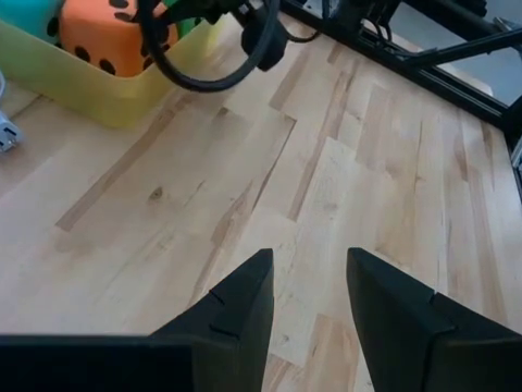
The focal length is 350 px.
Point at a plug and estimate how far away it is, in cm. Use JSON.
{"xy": [1, 136], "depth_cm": 27.5}
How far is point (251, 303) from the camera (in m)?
0.07
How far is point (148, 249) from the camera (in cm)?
27.6
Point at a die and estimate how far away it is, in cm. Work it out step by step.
Location: (98, 26)
Edges: (60, 38), (141, 38)
Span in the image = 141 - 60 = 81 px
True span ≈ 7.2 cm
Distance from the camera = focal length * true span / span in the image = 350 * 7.2 / 81 = 31.1 cm
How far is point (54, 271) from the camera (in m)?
0.24
